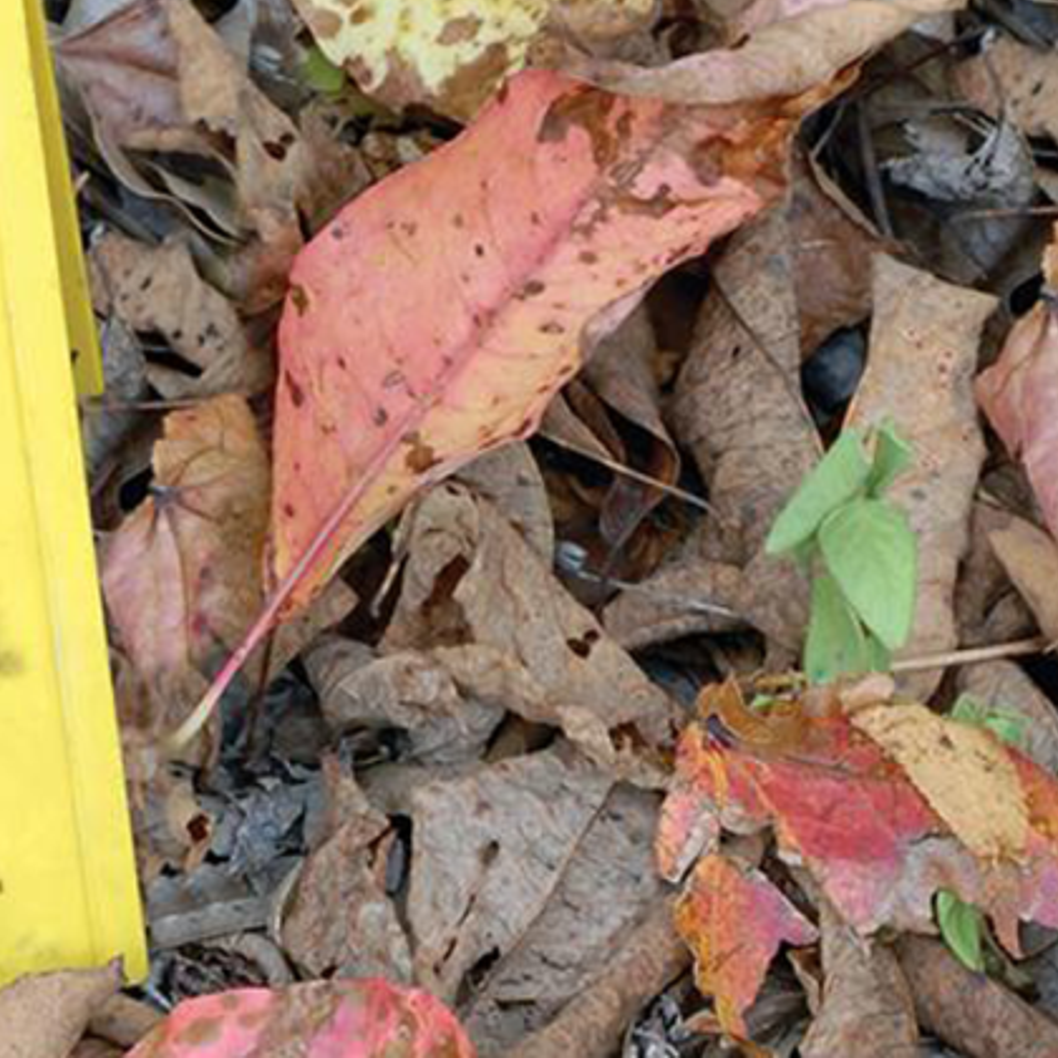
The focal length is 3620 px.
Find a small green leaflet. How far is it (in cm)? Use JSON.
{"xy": [875, 565], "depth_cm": 40.2}
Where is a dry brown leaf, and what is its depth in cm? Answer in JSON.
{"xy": [928, 429], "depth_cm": 43.6}
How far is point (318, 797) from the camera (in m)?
0.432
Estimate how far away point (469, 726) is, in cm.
42.9
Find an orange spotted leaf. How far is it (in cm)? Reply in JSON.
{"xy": [915, 822], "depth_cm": 40.3}
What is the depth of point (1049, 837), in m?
0.401
